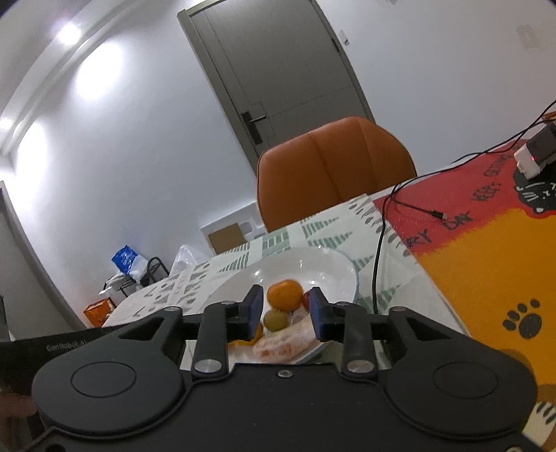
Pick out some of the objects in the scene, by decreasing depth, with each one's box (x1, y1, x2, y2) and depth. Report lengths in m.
orange box: [83, 298, 115, 327], 1.951 m
cardboard box: [208, 223, 246, 254], 1.814 m
blue plastic package: [112, 245, 148, 282], 1.783 m
clear plastic bag: [169, 244, 197, 276], 1.697 m
gray door: [191, 0, 370, 155], 1.462 m
brown leather chair: [257, 117, 416, 232], 0.772 m
white bowl: [199, 247, 358, 369], 0.297 m
orange fruit: [267, 280, 303, 312], 0.280 m
green fruit: [263, 309, 289, 331], 0.264 m
pale pink sausage-shaped food: [253, 315, 316, 363], 0.223 m

